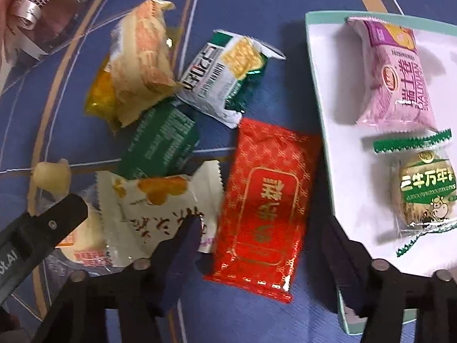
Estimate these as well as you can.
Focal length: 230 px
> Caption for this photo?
A black gripper hovers over wrapped snacks on a blue cloth beside a tray.
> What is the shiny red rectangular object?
It is a sealed snack packet with gold Chinese lettering.
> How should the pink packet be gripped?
Gently, to avoid crushing the contents.
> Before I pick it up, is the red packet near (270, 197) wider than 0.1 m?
No.
